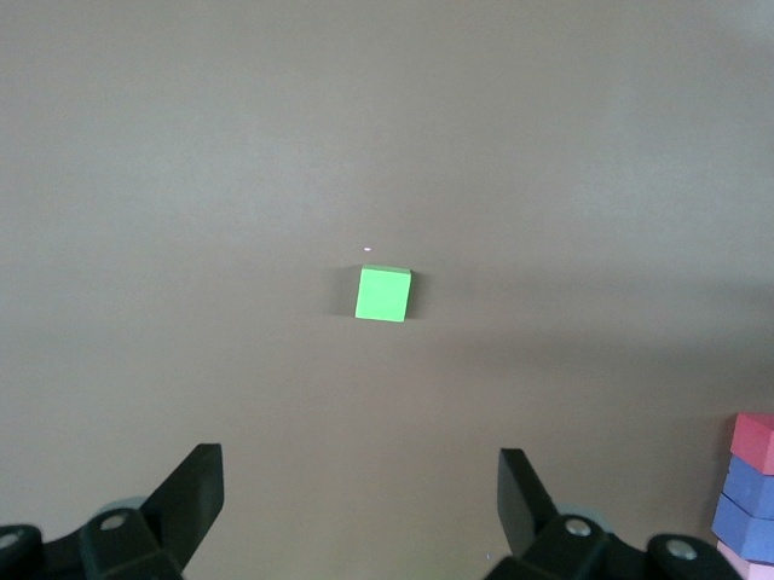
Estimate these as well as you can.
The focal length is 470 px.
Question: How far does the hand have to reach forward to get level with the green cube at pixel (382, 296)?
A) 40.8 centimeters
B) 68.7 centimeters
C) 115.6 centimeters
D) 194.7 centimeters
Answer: A)

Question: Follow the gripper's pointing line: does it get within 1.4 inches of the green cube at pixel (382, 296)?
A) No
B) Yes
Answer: B)

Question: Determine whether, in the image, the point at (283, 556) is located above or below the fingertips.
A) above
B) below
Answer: B)

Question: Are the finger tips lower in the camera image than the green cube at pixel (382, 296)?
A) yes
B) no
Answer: A)

